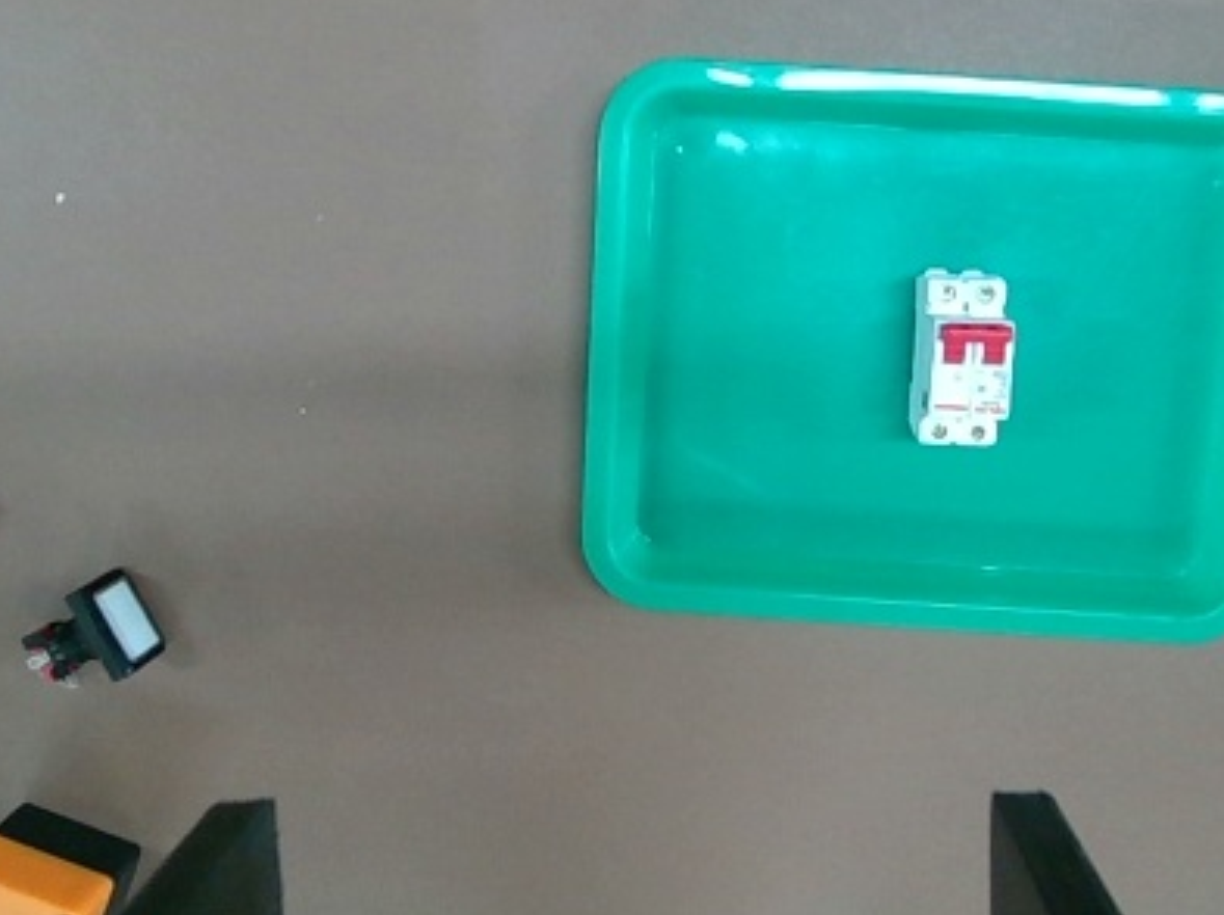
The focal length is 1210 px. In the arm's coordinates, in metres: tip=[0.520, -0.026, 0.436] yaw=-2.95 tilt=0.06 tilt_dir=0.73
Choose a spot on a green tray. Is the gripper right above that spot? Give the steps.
Green tray: pixel (780, 200)
Where the gripper would land: (728, 370)
Offset right in the image ≈ 0.026 m
Offset up in the image ≈ 0.083 m
Image right, in the arm's axes = (cos(yaw), sin(yaw)) = (cos(-2.95), sin(-2.95)) = (-0.982, -0.190)
Image up, in the arm's axes = (-sin(yaw), cos(yaw)) = (0.190, -0.982)
Move = offset right × image right + offset up × image up = 0.026 × (-0.982, -0.190) + 0.083 × (0.190, -0.982) = (-0.010, -0.086) m
Goal = tip + move = (0.520, -0.026) + (-0.010, -0.086) = (0.510, -0.112) m
Distance to move = √((-0.010)² + (-0.086)²) = 0.087 m
Lined up (within 0.02 m)? 0.087 ≥ 0.02, so no
